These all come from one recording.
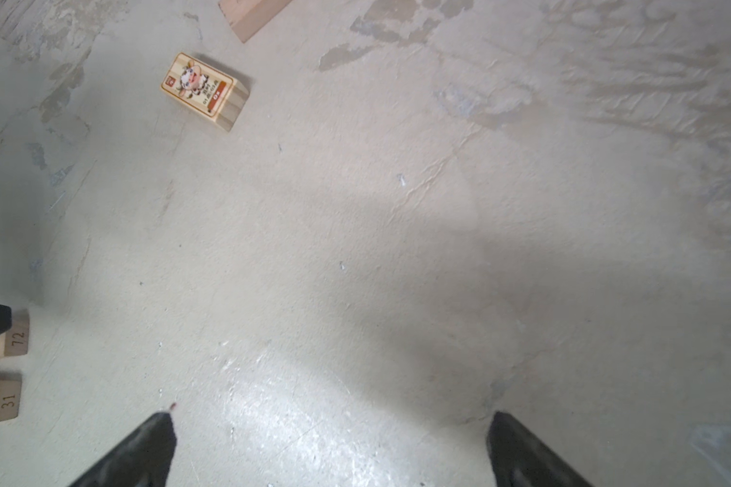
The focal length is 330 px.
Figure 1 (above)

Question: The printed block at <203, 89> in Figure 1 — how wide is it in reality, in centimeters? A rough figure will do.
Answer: About 3 cm.

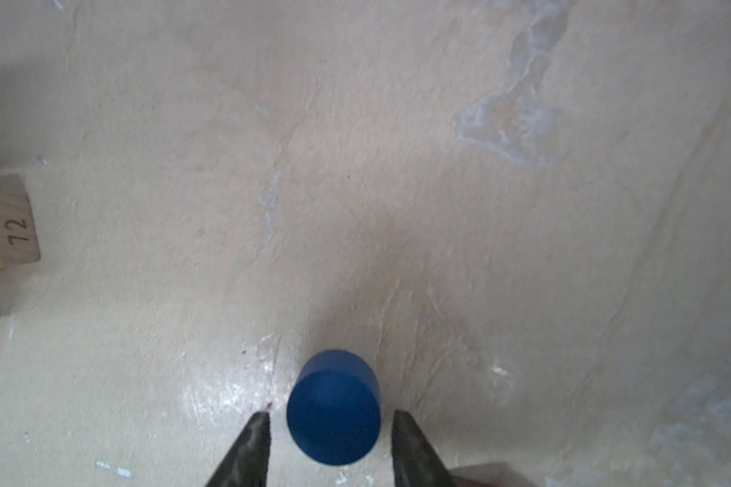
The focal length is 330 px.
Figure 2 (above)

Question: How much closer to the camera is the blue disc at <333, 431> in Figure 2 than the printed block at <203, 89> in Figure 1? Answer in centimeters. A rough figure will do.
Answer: 11 cm.

